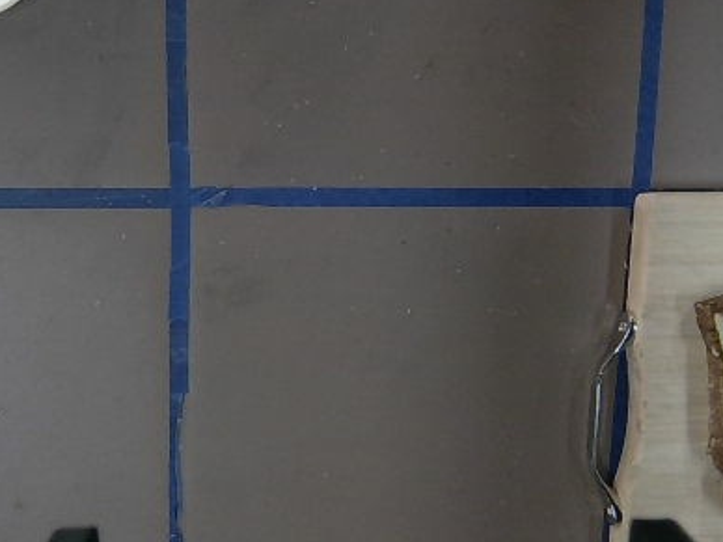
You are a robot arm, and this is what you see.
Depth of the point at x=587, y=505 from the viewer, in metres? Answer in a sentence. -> Measured from the camera, the point at x=587, y=505 is 0.494 meters away.
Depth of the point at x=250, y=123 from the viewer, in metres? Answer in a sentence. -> Measured from the camera, the point at x=250, y=123 is 0.420 meters away.
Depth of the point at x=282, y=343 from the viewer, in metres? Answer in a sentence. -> Measured from the camera, the point at x=282, y=343 is 0.447 meters away.
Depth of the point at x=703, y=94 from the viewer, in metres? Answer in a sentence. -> Measured from the camera, the point at x=703, y=94 is 0.452 meters away.
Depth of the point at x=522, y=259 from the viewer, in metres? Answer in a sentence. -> Measured from the camera, the point at x=522, y=259 is 0.457 meters away.
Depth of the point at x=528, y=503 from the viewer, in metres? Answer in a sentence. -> Measured from the camera, the point at x=528, y=503 is 0.488 meters away.
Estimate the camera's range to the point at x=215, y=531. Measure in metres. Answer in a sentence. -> In camera coordinates, the point at x=215, y=531 has a depth of 0.464 meters.
